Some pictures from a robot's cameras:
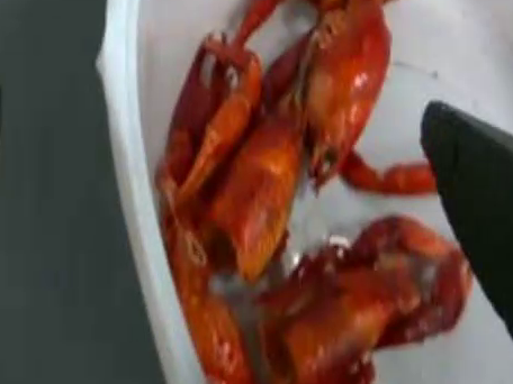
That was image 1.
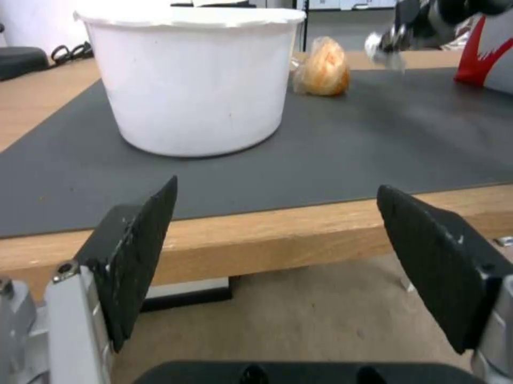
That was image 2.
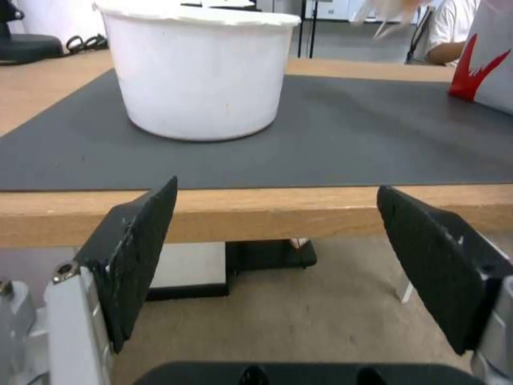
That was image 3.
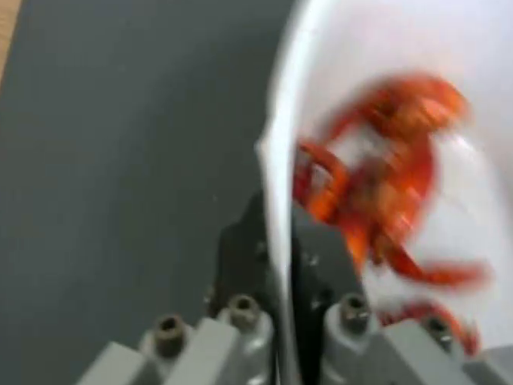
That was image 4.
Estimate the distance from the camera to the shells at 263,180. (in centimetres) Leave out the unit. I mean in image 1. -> 18.0
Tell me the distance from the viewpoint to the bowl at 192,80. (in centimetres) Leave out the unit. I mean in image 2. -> 21.6
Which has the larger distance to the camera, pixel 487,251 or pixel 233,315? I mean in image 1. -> pixel 233,315
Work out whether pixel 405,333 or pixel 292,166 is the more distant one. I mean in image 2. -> pixel 405,333
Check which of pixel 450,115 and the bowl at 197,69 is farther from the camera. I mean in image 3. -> pixel 450,115
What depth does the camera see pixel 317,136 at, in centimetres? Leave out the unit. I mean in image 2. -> 30.1
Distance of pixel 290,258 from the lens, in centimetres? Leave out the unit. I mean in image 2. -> 19.9
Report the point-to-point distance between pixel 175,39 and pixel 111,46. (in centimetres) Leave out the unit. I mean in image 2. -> 5.7
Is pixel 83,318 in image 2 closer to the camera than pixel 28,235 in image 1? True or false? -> true
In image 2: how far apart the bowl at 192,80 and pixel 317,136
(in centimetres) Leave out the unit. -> 15.2
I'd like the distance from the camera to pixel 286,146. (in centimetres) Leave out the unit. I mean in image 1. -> 18.6
